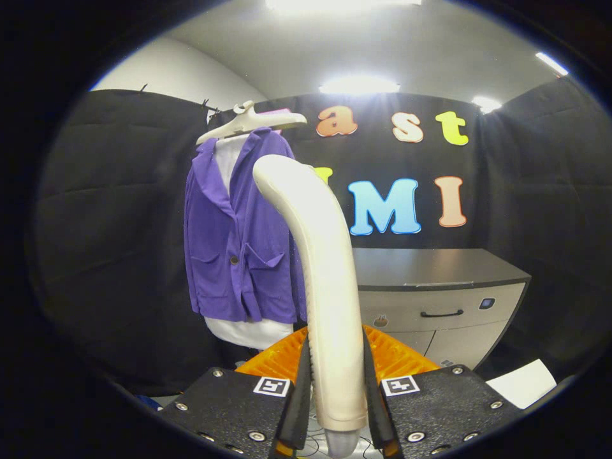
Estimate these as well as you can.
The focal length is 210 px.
If I drew a straight line from the cream garment steamer at (324, 268) to point (470, 201), how long would it be?
A) 64.5 inches
B) 45.4 inches
C) 91.6 inches
D) 32.0 inches
Answer: B)
Is the separation between the cream garment steamer at (324, 268) and the camera under 10 inches?
A) No
B) Yes
Answer: B)
Tell me: the purple jacket at (231, 242) or the grey cabinet at (438, 299), which is nearer the camera?
A) the purple jacket
B) the grey cabinet
Answer: B)
